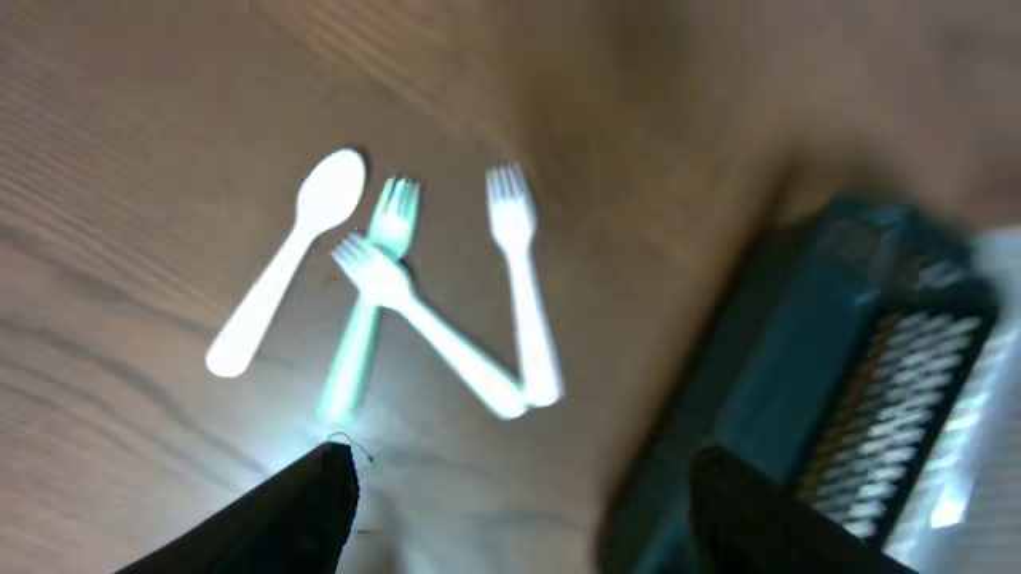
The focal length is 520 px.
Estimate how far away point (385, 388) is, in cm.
33.7
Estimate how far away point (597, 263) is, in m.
0.351
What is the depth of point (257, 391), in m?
0.328
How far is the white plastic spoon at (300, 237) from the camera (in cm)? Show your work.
Physical span ≈ 16.5 cm
Edge pixels: (209, 371), (357, 154)
Apparent span = sqrt((357 - 209)^2 + (371 - 154)^2) = 263 px
Depth = focal length * physical span / apparent span = 520 * 16.5 / 263 = 32.6 cm
